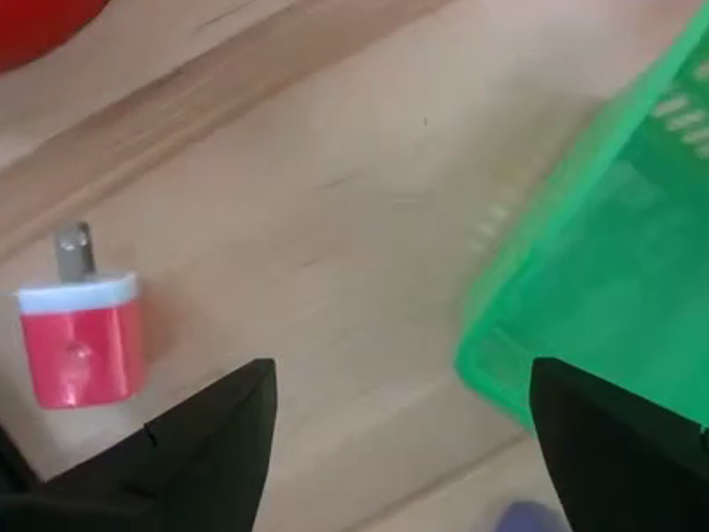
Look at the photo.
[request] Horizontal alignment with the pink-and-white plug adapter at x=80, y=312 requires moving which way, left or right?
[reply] Left
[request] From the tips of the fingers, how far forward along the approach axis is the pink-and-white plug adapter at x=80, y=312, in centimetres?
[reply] 4.9 centimetres
